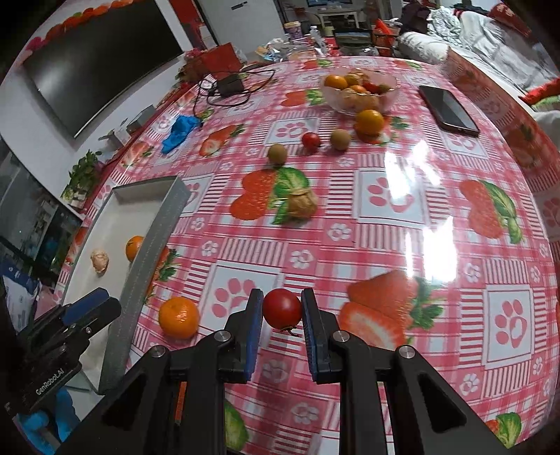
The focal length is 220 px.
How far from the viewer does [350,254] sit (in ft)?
0.559

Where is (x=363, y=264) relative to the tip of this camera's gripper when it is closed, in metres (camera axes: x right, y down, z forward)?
(0.063, -0.016, 0.034)

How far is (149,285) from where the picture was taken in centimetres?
21.2

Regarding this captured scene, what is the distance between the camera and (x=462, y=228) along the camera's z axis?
15.0 cm

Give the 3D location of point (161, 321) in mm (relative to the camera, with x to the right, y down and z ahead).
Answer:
(-104, 71, 155)

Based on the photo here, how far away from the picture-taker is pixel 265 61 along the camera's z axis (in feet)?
2.560

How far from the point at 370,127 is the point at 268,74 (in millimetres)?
446

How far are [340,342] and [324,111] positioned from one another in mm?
332

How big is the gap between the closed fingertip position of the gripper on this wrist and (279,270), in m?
0.053

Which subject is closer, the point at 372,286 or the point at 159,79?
the point at 372,286

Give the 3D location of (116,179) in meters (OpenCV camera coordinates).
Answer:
(-0.360, -0.130, 0.354)

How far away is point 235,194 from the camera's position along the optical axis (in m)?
0.244

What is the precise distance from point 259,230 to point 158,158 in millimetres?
337

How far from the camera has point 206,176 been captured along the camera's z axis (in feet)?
0.919

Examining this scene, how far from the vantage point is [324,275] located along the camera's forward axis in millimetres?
168

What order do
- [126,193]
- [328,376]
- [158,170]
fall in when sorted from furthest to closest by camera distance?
[158,170]
[126,193]
[328,376]

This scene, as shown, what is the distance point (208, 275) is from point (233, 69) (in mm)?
3023

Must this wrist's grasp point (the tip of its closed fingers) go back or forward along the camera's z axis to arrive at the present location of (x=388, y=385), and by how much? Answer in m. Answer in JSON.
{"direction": "back", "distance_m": 0.072}

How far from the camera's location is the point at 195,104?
0.494m

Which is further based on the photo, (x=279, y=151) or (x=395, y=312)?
(x=279, y=151)

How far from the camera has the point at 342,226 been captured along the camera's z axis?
18.6cm

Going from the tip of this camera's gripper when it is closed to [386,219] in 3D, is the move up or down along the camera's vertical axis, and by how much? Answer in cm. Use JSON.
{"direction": "up", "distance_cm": 5.4}

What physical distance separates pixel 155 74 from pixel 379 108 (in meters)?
2.750

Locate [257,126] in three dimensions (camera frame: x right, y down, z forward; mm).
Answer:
(-41, -184, 316)

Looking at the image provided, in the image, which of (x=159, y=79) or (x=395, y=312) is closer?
(x=395, y=312)

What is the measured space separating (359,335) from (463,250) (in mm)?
120

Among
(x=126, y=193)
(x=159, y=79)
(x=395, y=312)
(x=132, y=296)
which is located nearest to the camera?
(x=395, y=312)
